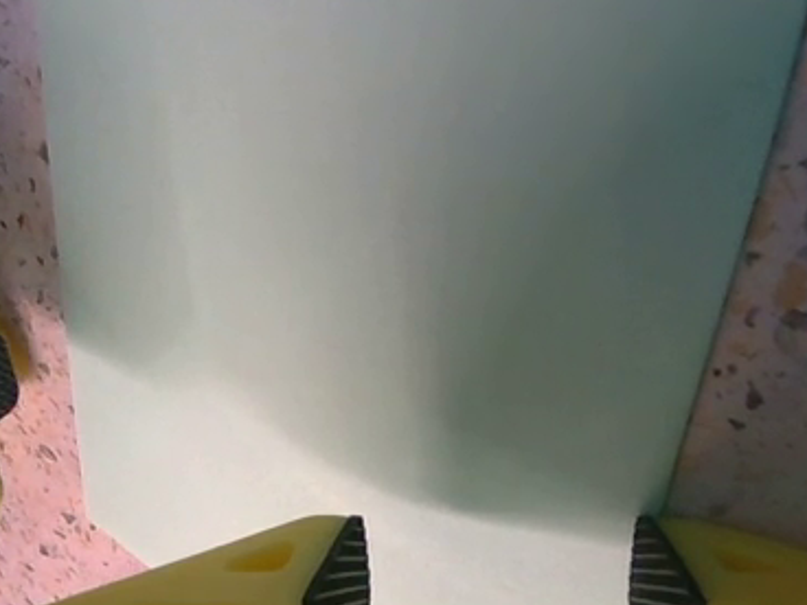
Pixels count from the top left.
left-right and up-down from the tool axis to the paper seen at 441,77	6mm to the left and 49mm up
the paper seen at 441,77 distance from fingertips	52mm
